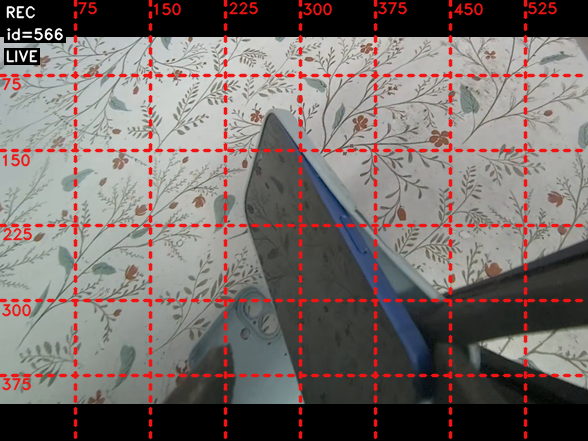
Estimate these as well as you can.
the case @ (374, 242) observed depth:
11.8cm
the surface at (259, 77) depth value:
35.6cm
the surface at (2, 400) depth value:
30.6cm
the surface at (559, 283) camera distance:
7.8cm
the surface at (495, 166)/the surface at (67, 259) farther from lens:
The surface at (67, 259)
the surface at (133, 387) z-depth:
28.8cm
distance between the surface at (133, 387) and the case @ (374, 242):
24.9cm
